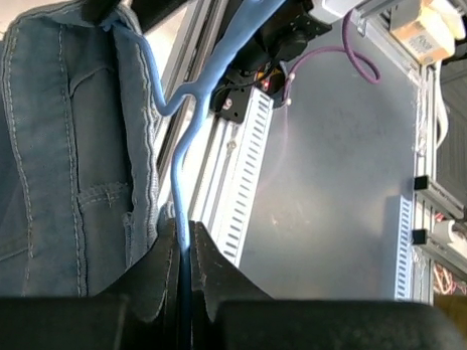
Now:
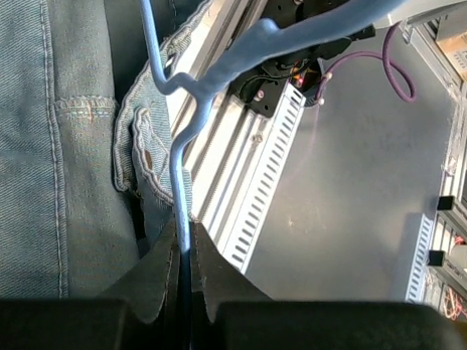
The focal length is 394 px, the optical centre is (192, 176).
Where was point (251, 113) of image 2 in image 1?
[222, 121]
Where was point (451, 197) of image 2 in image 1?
[425, 177]
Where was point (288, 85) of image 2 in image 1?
[254, 91]
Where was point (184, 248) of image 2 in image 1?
on the gripper
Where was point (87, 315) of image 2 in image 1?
on the gripper
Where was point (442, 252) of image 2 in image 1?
[424, 231]
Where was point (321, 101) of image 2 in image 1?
[288, 101]
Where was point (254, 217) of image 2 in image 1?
[238, 221]
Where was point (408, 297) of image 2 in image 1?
[398, 279]
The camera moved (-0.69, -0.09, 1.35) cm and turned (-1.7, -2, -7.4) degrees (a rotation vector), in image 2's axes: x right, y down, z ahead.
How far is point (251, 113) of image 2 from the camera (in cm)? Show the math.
Match in image 1: (222, 121)
Lens distortion: small
With the camera's turn undone = (222, 121) rotated by (1.7, 2, 7.4) degrees = (244, 114)
Shift in x = 244 − 251 = -7 px, too small to triangulate
Depth ≈ 49.0 cm
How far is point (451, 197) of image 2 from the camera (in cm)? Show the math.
Match in image 1: (425, 177)
Lens distortion: small
With the camera's turn undone = (425, 177) rotated by (1.7, 2, 7.4) degrees = (442, 197)
Shift in x = 442 − 451 = -9 px, too small to triangulate
Depth ≈ 72.1 cm
